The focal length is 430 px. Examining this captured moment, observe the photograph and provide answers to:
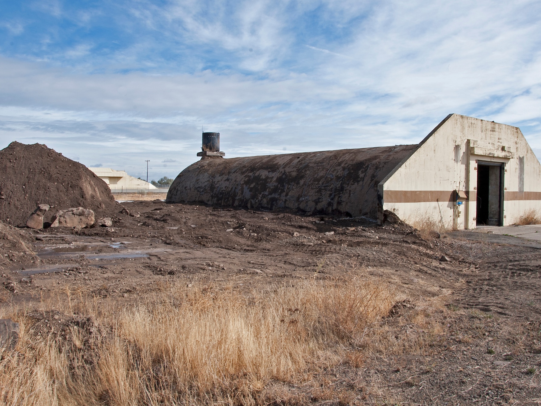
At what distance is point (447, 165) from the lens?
557 inches

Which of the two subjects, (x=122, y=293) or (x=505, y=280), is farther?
(x=505, y=280)

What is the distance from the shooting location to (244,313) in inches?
183

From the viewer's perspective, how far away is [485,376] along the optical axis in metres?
3.50

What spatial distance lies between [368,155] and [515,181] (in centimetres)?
599

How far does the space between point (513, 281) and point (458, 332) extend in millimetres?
3389

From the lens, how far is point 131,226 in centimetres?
1342

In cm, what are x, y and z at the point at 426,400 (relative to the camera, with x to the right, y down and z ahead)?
(116, 146, 316)

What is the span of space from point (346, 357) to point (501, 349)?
152 cm

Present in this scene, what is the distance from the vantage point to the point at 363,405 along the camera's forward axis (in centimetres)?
314

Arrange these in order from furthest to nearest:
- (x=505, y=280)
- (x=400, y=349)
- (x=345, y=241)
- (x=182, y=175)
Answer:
(x=182, y=175)
(x=345, y=241)
(x=505, y=280)
(x=400, y=349)

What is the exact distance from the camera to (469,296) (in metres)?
6.45

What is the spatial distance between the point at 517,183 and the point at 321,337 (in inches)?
606

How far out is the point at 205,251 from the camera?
9.85 m

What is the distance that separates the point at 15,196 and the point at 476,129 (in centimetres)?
1594

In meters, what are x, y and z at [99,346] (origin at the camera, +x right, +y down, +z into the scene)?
(-1.55, 1.30, 3.93)

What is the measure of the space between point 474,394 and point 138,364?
2.73 m

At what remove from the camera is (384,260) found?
8.86 m

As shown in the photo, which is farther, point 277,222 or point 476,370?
point 277,222

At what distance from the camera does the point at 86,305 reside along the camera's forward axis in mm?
5241

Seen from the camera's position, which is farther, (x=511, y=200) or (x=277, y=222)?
(x=511, y=200)

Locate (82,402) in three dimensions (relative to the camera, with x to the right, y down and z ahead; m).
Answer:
(-1.44, 1.53, 3.32)

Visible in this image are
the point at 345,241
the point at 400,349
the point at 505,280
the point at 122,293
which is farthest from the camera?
the point at 345,241
